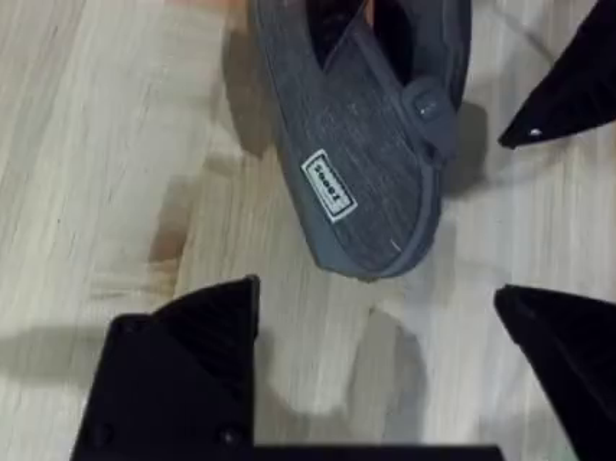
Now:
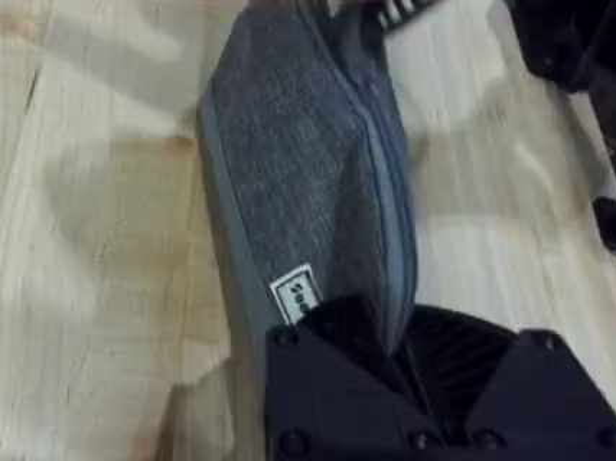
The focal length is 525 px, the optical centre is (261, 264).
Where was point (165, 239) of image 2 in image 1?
[200, 86]
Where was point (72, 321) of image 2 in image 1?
[119, 142]
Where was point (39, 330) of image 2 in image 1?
[93, 145]
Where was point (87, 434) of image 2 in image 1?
[121, 226]
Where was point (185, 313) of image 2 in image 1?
[209, 148]
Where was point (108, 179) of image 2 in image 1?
[160, 30]
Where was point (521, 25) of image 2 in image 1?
out of view
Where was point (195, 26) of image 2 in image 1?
out of view
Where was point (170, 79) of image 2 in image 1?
out of view
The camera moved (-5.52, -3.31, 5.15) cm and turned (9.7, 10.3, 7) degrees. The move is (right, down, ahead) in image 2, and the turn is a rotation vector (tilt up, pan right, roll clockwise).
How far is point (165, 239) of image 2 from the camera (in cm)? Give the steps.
Match in image 1: (200, 86)
Lens distortion: small
With the camera's turn undone = (200, 86) rotated by (-9.7, -10.3, -7) degrees = (90, 190)
Disparity in x = 90 - 165 = -75 px
Pixels from centre = 90 - 261 = -171 px
Depth = (focal length * move right - pixels from centre * move ahead) / disparity = (525 * (-5.52) - (-171) * 5.15) / (-75) = (-2898 - (-880.65)) / (-75) = -2017.35 / (-75) = 26.9 cm
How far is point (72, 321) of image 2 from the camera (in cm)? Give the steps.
Match in image 1: (119, 142)
Lens distortion: small
With the camera's turn undone = (119, 142) rotated by (-9.7, -10.3, -7) degrees = (7, 253)
Disparity in y = 253 - 321 = -68 px
Pixels from centre = 253 - 264 = -11 px
Depth = (focal length * move down - pixels from centre * move ahead) / disparity = (525 * (-3.31) - (-11) * 5.15) / (-68) = (-1737.75 - (-56.65)) / (-68) = -1681.1 / (-68) = 24.7 cm
